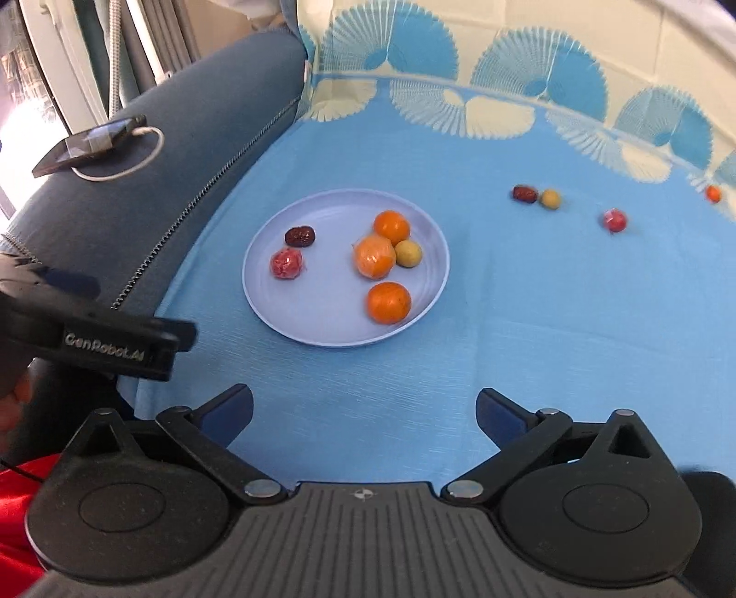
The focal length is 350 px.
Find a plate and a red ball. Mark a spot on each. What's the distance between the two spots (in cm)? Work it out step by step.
Plate: pixel (318, 308), depth ≈ 31.6 cm
Red ball: pixel (287, 262), depth ≈ 32.3 cm
Difference in the image plane ≈ 5.3 cm
Depth difference = 32.3 - 31.6 = 0.7 cm
Straight-line distance = sqrt(difference in the image plane^2 + depth difference^2) = sqrt(5.3^2 + 0.7^2) = 5.3 cm
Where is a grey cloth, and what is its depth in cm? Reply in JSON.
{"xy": [98, 229], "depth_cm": 25.0}
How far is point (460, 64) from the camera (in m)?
0.502
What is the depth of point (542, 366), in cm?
27.1
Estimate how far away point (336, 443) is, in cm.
25.2
